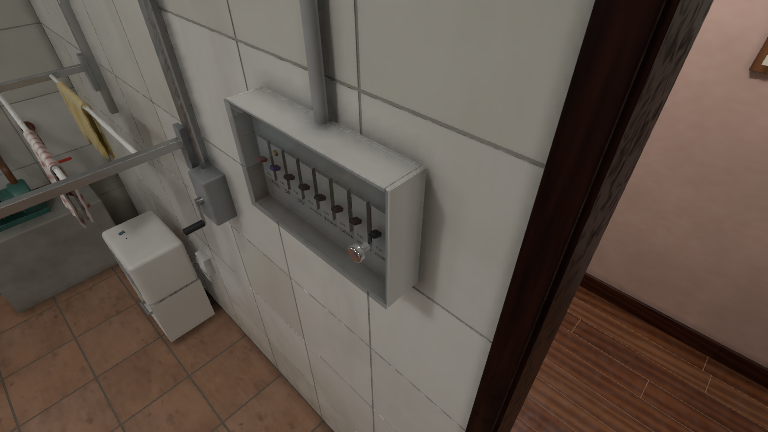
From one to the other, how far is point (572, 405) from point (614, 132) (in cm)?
184.5

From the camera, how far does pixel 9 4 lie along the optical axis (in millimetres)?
1903

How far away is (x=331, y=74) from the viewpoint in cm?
60.6

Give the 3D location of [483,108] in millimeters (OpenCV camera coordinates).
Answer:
(109, -118, 448)

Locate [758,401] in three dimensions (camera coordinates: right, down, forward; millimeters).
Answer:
(1688, 836, 1835)

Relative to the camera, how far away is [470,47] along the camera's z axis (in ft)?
1.391

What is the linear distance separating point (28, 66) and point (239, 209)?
175.6 cm

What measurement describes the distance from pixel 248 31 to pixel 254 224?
0.601m

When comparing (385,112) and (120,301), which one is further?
(120,301)

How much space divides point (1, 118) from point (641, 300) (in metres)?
3.418

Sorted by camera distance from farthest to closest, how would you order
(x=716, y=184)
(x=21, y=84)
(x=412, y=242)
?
(x=716, y=184)
(x=21, y=84)
(x=412, y=242)

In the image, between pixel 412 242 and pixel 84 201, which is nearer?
pixel 412 242

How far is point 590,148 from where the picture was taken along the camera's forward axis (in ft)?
1.218

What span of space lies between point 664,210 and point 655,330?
69.8cm

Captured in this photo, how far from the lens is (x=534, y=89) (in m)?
0.397

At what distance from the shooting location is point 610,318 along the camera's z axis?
217.7 cm

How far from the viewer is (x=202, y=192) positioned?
3.763 ft

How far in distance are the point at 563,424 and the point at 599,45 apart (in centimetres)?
187.1

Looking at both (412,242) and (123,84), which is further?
(123,84)

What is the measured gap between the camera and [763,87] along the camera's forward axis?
141.4 centimetres

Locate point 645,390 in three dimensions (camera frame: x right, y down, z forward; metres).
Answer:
(1.204, 0.804, 1.875)

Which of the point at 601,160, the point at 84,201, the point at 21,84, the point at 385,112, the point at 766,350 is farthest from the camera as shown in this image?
the point at 766,350

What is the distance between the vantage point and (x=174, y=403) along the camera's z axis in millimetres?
1834
